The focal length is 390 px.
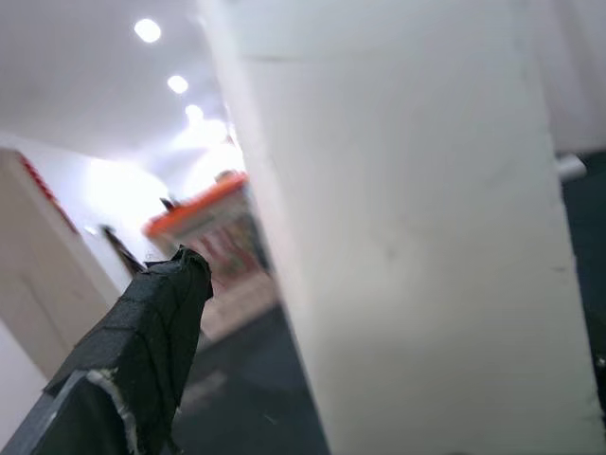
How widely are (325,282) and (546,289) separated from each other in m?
0.036

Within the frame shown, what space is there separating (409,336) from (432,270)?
0.011 m

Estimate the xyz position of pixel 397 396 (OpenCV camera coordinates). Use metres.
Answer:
(0.016, 0.029, 0.066)

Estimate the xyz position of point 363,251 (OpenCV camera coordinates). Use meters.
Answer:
(0.009, 0.004, 0.062)

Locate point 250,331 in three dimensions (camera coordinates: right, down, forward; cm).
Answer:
(-10.6, 20.2, 73.5)

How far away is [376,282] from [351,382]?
1.9cm

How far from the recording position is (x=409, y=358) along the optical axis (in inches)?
2.51

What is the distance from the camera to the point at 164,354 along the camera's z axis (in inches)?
2.83

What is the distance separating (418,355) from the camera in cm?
6.3

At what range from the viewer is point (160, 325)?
71 mm

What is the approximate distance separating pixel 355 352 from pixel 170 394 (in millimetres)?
37

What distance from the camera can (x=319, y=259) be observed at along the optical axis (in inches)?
2.52

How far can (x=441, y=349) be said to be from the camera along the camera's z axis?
63mm

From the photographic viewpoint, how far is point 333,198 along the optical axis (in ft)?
0.199

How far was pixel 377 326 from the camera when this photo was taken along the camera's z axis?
0.064 m

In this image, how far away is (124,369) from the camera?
6.1 centimetres
